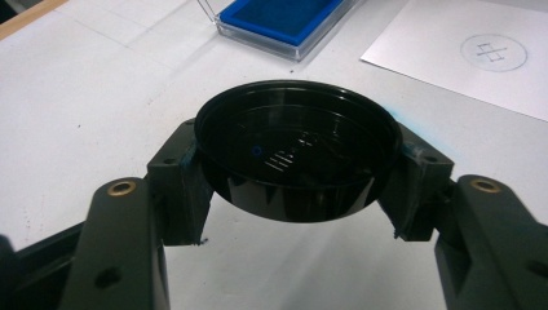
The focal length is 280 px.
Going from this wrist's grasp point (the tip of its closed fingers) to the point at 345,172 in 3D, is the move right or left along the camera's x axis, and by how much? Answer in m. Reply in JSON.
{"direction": "right", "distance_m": 0.021}

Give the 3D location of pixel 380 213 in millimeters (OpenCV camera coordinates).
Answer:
(55, 30, 145)

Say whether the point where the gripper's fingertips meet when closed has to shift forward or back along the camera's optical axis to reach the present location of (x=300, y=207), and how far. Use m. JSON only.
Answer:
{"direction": "back", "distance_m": 0.033}

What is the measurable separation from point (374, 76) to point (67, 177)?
222mm

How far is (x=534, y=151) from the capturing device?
15.1 centimetres

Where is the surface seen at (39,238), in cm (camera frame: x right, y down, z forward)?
(-13.9, 4.9, 16.5)

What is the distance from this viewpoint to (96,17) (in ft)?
0.996

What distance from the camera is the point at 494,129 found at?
162mm

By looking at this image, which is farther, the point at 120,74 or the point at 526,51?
the point at 120,74

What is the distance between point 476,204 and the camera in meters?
0.066

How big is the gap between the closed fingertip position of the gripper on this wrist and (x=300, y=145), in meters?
0.008

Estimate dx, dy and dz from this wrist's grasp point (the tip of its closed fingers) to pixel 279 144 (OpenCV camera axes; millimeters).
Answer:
(-2, 0, 6)

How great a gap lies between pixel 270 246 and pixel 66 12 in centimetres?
36.3

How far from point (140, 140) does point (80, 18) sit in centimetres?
21.5

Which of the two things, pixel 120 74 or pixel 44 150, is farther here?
pixel 120 74

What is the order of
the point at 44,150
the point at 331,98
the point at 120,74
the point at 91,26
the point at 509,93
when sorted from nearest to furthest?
the point at 331,98
the point at 509,93
the point at 44,150
the point at 120,74
the point at 91,26

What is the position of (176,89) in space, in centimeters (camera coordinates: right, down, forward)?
(-7.7, -5.1, 22.0)

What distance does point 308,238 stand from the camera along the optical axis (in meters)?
0.144

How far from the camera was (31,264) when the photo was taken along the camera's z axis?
6.0cm

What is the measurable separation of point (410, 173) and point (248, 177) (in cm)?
4.8

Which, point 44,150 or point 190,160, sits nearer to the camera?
point 190,160

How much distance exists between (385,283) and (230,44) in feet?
0.693

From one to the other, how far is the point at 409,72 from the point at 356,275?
0.466 ft

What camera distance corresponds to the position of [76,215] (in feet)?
0.559

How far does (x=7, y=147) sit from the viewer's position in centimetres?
21.1

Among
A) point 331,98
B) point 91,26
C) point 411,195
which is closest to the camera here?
point 411,195

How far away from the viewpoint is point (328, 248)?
0.139 m
